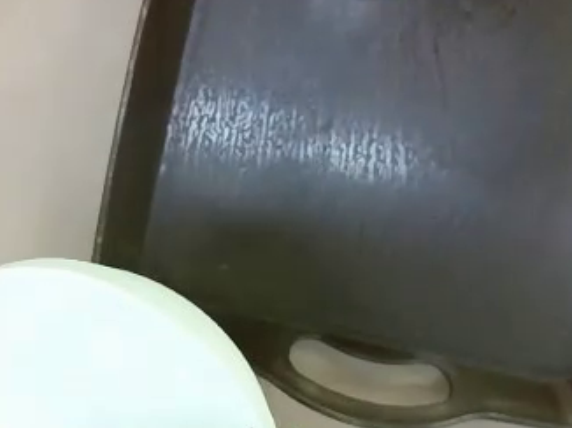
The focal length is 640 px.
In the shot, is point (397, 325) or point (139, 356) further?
point (397, 325)

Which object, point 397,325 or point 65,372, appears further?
point 397,325

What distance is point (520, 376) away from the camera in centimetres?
32.3

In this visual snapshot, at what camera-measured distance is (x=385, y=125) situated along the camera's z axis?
305 mm

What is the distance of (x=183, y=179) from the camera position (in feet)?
1.007

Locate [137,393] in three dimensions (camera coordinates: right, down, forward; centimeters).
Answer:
(-3.5, 4.2, 14.4)

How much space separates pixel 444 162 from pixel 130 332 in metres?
0.210

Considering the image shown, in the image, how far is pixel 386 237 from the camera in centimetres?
31.2

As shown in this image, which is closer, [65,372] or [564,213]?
[65,372]

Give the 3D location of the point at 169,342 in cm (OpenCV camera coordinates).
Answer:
(-2.6, 2.9, 14.0)

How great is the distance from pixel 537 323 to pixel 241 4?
223mm

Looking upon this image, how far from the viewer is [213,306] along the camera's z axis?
315 millimetres

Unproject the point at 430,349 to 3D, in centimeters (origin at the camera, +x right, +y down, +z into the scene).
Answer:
(7.6, 7.0, 32.1)

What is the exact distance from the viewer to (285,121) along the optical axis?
30.4 centimetres

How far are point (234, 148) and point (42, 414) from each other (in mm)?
182

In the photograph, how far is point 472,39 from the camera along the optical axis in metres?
0.300

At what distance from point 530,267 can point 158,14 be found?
0.728ft

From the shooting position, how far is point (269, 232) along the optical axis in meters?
0.311

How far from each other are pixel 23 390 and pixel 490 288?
24.3 cm

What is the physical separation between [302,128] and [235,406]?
185mm

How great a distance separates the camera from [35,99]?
0.996 feet
